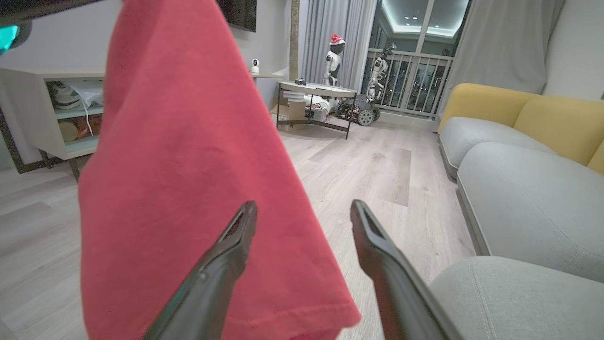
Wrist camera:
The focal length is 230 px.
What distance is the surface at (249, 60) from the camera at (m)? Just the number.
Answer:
2.57
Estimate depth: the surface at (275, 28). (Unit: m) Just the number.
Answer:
2.88
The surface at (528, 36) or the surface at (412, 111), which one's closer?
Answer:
surface at (528, 36)
